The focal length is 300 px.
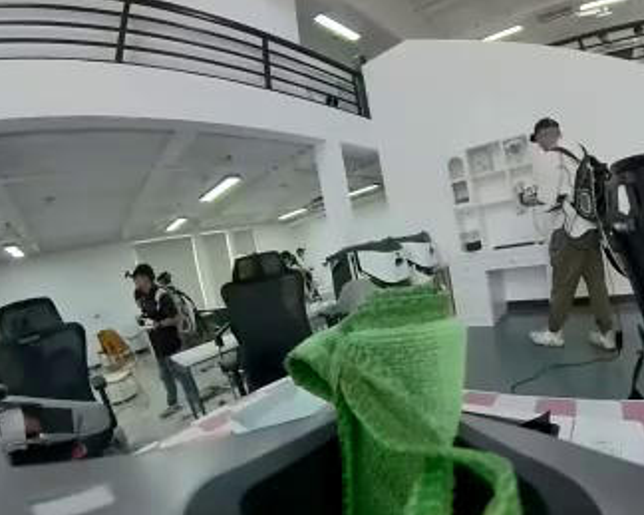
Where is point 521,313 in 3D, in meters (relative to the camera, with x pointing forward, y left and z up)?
(2.652, -2.092, -0.597)

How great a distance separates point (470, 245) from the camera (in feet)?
9.96

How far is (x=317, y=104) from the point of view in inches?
132.53

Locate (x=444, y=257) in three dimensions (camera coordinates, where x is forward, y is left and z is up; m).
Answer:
(3.257, -1.407, 0.008)

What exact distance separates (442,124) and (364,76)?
1.50 meters

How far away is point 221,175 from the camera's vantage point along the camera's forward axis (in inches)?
174.99

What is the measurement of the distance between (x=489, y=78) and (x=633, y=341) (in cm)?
294.3

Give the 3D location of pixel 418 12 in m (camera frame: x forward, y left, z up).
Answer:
(4.924, -1.658, 5.048)

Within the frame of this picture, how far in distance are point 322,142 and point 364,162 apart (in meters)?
1.19

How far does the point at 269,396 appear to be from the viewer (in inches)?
25.29

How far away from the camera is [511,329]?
7.788 ft

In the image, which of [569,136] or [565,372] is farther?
[569,136]

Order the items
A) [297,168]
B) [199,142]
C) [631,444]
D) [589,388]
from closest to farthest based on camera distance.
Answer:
1. [631,444]
2. [589,388]
3. [199,142]
4. [297,168]

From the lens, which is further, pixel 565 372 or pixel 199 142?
pixel 199 142

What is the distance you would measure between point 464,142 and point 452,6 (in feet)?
13.86

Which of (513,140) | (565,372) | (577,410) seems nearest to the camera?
(577,410)

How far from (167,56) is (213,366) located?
2819 millimetres

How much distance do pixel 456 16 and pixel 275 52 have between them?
437.5cm

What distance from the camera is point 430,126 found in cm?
321.1

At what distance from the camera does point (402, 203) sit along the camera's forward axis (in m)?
3.62

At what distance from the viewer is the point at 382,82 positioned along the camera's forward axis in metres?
3.64

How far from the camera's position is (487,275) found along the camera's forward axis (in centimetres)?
262.8
